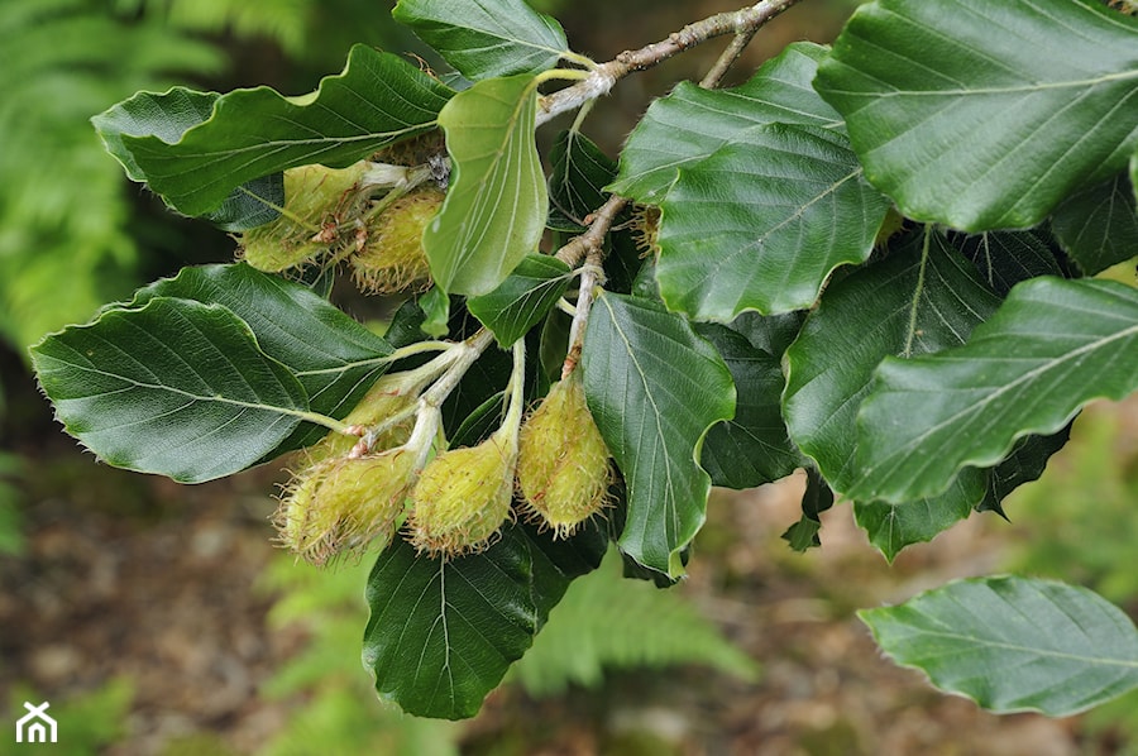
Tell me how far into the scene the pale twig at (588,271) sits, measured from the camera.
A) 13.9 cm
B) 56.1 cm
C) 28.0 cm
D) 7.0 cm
C)
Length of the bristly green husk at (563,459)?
2.6 cm
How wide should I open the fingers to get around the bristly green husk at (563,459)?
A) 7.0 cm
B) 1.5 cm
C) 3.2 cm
B)
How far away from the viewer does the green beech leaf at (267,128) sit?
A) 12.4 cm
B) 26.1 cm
B)
